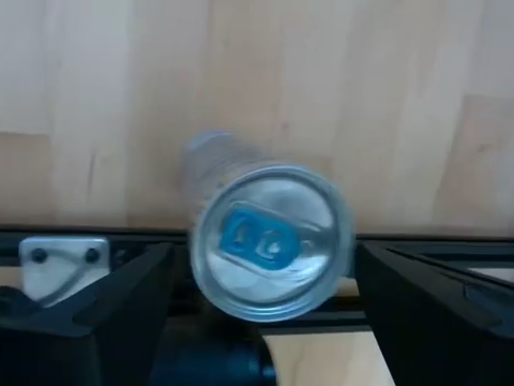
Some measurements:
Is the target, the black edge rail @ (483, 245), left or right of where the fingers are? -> Right!
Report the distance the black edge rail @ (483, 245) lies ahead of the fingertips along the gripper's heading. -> Approximately 150 mm.
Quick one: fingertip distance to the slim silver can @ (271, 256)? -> The slim silver can @ (271, 256) is 3 mm away.
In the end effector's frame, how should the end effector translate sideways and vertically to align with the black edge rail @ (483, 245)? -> To line the gripper up with the black edge rail @ (483, 245) in its own frame, it should move 194 mm to the right and 75 mm down.
